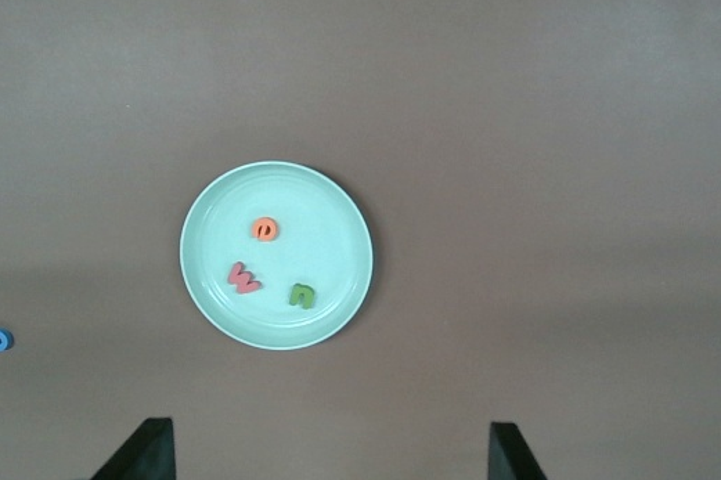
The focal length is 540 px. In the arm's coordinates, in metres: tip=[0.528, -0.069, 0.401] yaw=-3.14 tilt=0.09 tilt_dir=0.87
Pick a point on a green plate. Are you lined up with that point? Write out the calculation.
Green plate: pixel (209, 271)
Spot straight below the gripper: (378, 226)
Error right in the picture ≈ -0.179 m
Error up in the picture ≈ -0.047 m
Picture right, in the arm's axes = (cos(yaw), sin(yaw)) = (cos(-3.14), sin(-3.14)) = (-1.000, -0.002)
Picture up, in the arm's axes = (-sin(yaw), cos(yaw)) = (0.002, -1.000)
Move = error right * picture right + error up * picture up = -0.179 * (-1.000, -0.002) + (-0.047) * (0.002, -1.000) = (0.179, 0.047) m
New position = tip + move = (0.528, -0.069) + (0.179, 0.047) = (0.707, -0.022) m
Length of the move = sqrt(0.179^2 + 0.047^2) = 0.185 m
Lined up (within 0.02 m)? 0.185 >= 0.02, so no
